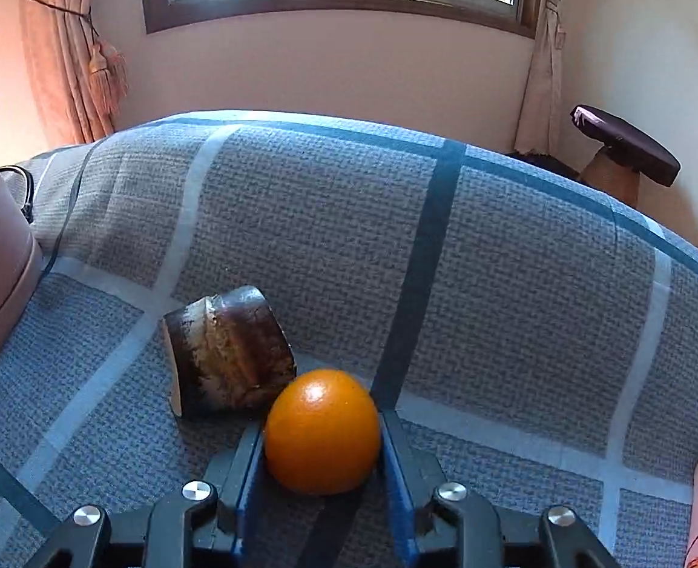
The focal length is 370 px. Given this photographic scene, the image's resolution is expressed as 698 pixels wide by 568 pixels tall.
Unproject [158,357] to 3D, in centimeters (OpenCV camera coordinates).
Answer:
(-7.7, 2.8, 13.4)

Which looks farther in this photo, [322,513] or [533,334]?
[533,334]

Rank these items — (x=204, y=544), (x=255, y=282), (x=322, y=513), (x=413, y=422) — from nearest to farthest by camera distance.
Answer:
1. (x=204, y=544)
2. (x=322, y=513)
3. (x=413, y=422)
4. (x=255, y=282)

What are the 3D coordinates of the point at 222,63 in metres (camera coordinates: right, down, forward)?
(-0.306, -0.572, 0.793)

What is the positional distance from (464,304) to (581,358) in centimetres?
5.4

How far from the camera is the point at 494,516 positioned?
0.064 meters

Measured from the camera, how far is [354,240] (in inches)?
5.57

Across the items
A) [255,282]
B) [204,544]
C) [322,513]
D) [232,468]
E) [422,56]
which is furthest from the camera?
[422,56]

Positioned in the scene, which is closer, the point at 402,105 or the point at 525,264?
the point at 525,264

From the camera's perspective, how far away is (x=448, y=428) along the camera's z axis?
121 mm

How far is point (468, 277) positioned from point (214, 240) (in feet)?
0.339

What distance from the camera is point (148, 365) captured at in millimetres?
131

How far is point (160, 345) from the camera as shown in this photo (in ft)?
0.452

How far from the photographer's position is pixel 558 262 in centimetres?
12.7

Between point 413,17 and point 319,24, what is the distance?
0.401 meters

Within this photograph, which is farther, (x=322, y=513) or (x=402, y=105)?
(x=402, y=105)

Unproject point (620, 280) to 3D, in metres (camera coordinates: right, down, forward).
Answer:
(0.110, -0.005, 0.121)

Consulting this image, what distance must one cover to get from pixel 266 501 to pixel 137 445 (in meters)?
0.051

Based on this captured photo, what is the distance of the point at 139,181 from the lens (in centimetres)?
16.2

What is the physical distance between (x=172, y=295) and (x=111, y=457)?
0.242 feet

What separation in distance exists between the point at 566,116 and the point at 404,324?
2350mm

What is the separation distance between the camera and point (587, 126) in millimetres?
1336

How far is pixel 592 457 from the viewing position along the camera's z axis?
0.112 metres
